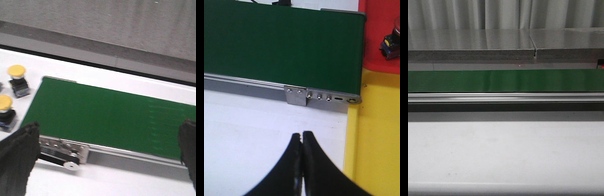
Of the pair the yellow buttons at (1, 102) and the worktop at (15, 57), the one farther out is the worktop.
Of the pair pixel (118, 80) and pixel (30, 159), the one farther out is pixel (118, 80).
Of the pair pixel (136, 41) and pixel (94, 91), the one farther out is pixel (136, 41).
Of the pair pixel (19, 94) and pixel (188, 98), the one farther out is pixel (188, 98).
